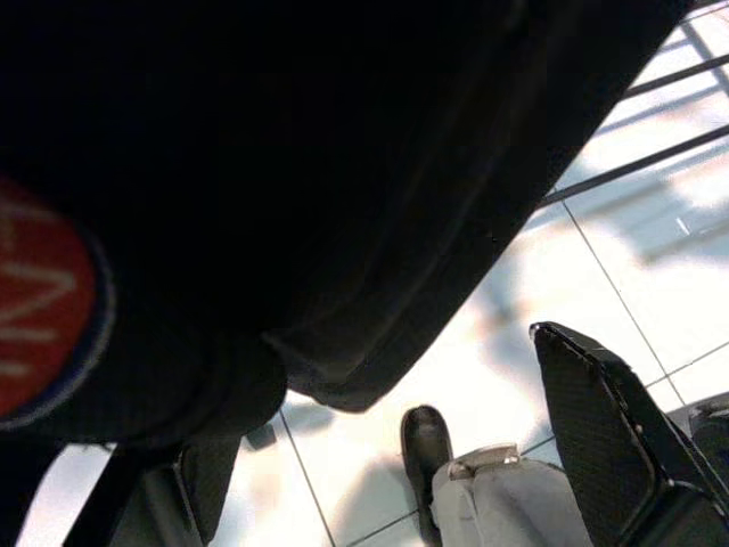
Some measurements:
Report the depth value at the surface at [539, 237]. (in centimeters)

roughly 74.0 centimeters

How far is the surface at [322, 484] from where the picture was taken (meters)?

roughly 0.603 meters

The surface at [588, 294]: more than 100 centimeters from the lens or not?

no

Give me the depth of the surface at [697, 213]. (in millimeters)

roughly 782 millimeters

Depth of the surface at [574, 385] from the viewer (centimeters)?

roughly 8.8 centimeters

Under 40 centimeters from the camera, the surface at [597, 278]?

no

